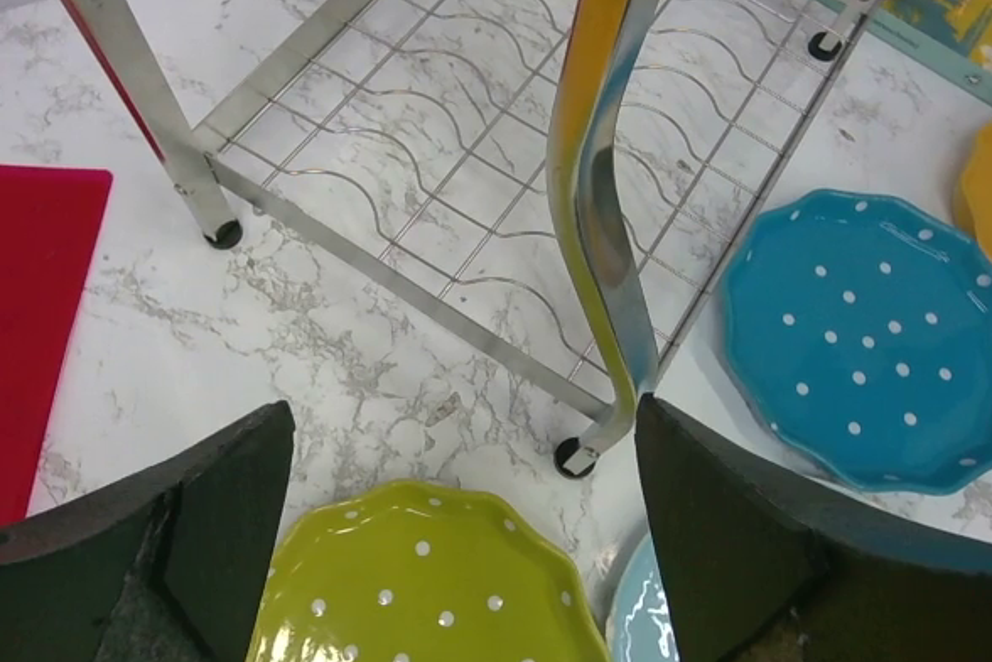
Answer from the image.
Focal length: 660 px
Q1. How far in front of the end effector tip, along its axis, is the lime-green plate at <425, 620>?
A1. approximately 0.022 meters

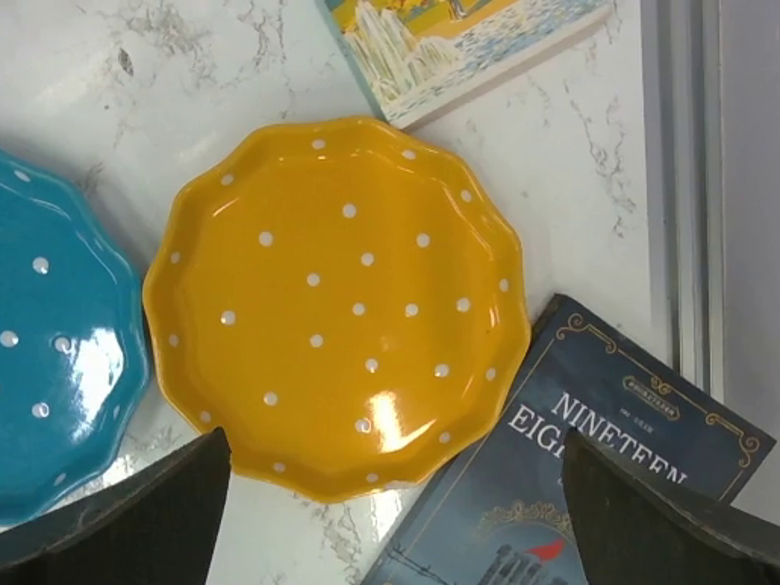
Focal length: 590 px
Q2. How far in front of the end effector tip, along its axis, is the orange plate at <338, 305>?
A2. approximately 0.148 meters

